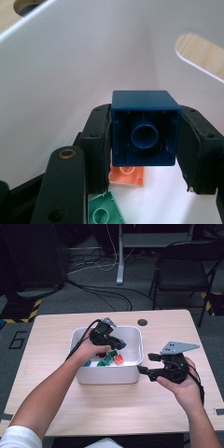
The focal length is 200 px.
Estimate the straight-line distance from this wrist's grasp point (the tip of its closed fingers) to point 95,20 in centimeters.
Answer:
6.9

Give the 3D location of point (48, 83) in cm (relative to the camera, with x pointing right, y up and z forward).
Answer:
(-3.7, 1.7, 12.2)

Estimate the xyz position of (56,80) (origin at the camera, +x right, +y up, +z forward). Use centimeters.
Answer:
(-3.4, 1.9, 12.7)

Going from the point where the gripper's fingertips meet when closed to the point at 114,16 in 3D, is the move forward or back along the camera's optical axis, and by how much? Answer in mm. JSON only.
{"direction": "forward", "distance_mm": 20}

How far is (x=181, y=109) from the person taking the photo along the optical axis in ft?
0.277

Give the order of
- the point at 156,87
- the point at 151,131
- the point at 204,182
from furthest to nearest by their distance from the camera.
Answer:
the point at 156,87 > the point at 151,131 > the point at 204,182

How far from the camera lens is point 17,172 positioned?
0.484 feet

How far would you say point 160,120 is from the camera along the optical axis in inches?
3.73

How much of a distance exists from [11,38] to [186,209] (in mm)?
195

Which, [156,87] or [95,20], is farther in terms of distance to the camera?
[156,87]

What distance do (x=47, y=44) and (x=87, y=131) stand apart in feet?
0.170

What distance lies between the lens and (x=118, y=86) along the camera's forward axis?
19.7 cm

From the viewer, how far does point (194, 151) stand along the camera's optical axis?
0.073 metres

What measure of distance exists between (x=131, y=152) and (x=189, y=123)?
1.22 inches

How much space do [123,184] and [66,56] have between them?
0.118 meters

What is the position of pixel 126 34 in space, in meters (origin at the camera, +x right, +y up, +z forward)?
(0.011, 0.058, 0.150)

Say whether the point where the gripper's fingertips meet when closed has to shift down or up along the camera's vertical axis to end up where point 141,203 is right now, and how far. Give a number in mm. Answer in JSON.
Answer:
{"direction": "down", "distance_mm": 79}

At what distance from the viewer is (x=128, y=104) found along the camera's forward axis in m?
0.088

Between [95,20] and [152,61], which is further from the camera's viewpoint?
[152,61]

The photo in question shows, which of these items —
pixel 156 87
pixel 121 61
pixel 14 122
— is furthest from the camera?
pixel 156 87

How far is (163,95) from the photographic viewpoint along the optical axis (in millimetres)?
99

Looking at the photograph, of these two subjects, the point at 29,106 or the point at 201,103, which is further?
the point at 201,103

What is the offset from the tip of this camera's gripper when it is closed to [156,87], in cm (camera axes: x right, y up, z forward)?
(2.6, 3.2, 8.5)

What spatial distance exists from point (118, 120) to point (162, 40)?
9.0 centimetres

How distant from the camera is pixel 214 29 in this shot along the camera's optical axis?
0.400ft

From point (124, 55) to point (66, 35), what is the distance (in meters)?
0.067

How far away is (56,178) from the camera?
5.9cm
